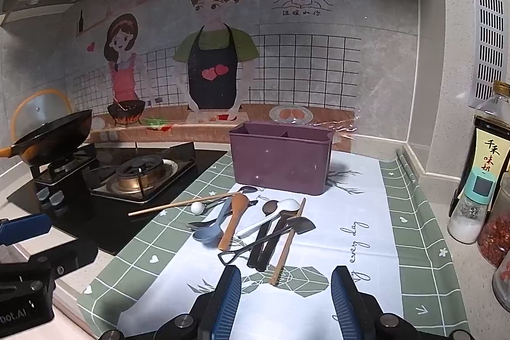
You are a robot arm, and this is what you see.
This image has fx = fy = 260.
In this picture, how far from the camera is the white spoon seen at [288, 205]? Approx. 16.7 in.
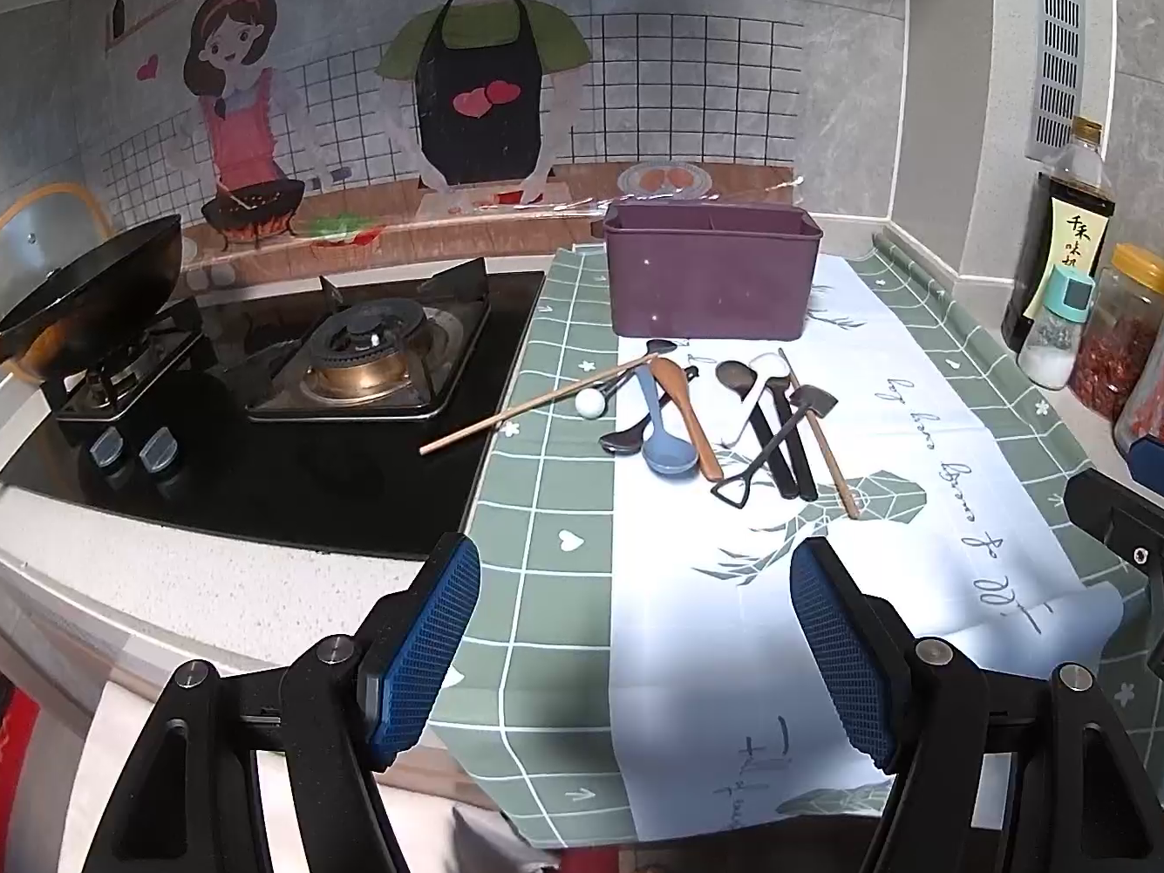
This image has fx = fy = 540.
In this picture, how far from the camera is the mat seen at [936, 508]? Approx. 12.2 in.
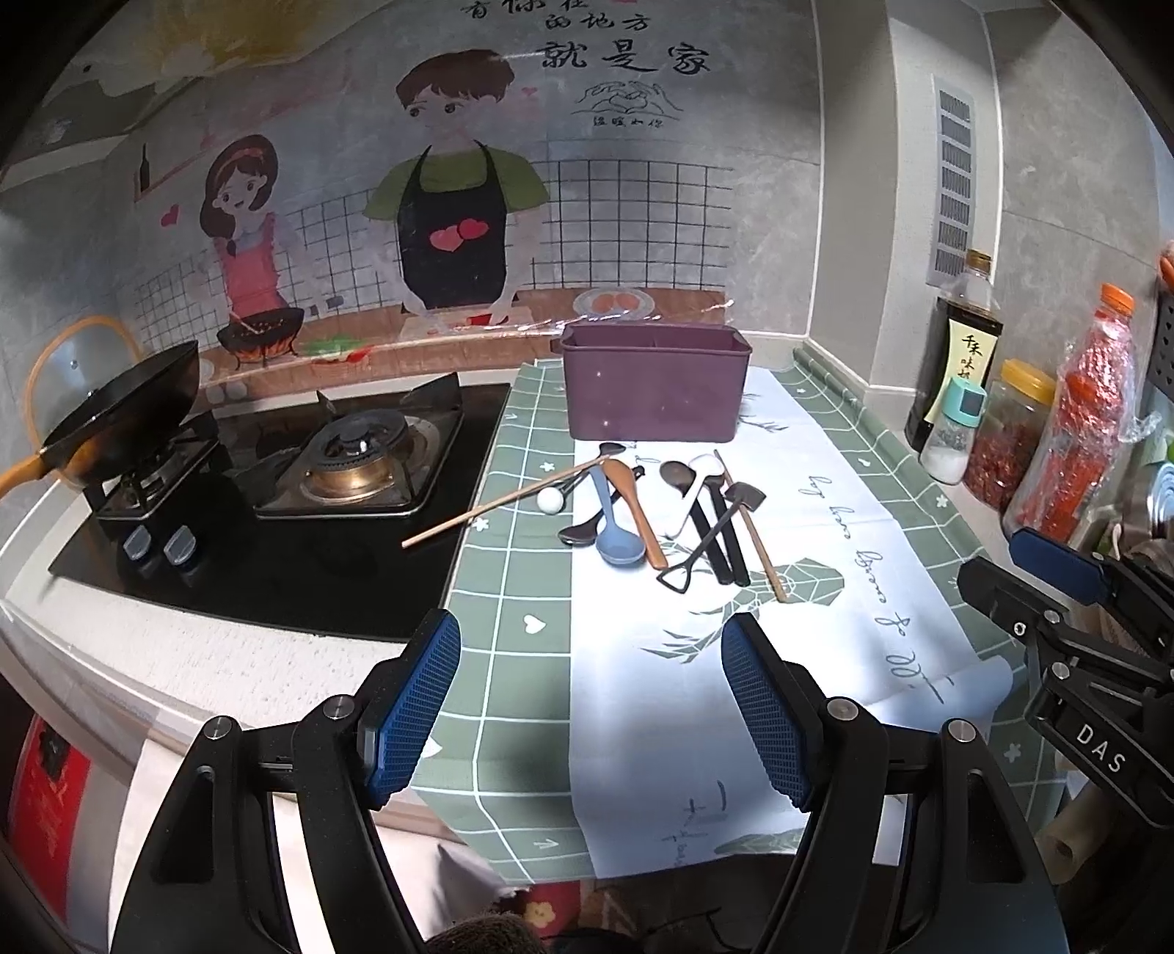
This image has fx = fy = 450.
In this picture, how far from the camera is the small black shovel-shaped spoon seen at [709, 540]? Approx. 13.5 in.
